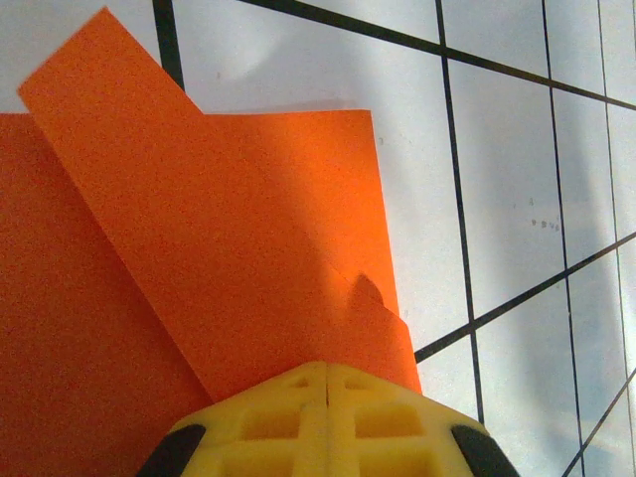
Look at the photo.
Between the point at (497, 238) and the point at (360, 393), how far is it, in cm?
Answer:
11.1 centimetres
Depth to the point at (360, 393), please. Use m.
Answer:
0.076 metres
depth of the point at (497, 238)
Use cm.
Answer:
16.0 centimetres
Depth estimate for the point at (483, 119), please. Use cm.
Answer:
15.5 centimetres
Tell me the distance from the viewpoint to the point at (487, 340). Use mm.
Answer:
153 millimetres
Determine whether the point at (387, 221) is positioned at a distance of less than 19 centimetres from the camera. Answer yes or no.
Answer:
yes
